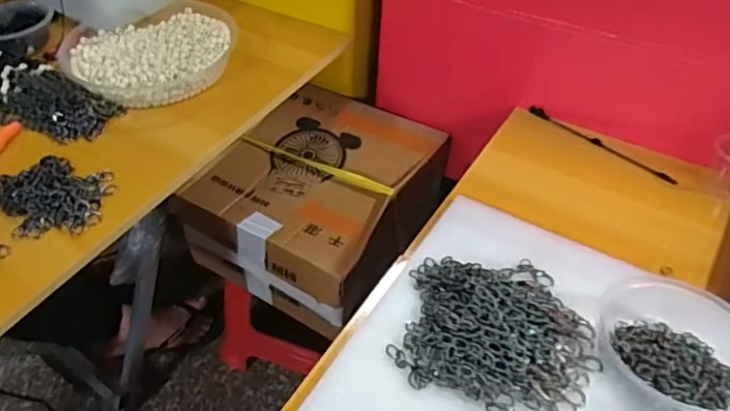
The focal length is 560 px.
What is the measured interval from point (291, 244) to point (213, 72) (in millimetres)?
250

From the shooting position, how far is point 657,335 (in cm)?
51.6

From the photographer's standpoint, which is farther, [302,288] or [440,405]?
[302,288]

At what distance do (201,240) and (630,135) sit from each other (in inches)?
23.18

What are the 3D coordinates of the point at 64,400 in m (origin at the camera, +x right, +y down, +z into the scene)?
(-0.605, 0.393, 1.073)

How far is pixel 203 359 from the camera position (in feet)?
3.612

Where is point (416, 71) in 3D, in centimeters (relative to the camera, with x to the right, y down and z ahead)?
(7.1, -19.7, 83.1)

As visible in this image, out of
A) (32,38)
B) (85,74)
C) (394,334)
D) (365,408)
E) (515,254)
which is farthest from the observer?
(32,38)

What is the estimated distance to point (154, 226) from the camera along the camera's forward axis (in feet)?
2.726

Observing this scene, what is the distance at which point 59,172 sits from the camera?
0.583 metres

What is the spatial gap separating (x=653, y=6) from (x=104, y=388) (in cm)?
106.2

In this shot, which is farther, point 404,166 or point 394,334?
point 404,166

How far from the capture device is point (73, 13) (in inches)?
30.83

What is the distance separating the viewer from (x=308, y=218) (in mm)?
756

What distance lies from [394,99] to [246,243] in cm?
32.0

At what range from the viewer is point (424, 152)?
0.833m

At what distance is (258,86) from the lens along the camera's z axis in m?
0.791

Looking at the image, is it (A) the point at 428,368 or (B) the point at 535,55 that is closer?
(A) the point at 428,368

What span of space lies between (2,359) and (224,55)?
90.2 centimetres

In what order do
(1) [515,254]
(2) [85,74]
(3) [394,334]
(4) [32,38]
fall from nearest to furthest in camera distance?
(3) [394,334] < (1) [515,254] < (2) [85,74] < (4) [32,38]

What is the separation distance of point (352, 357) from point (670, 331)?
26.7cm

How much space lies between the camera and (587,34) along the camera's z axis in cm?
68.9

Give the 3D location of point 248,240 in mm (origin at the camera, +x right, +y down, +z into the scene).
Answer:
(-155, 46, 732)
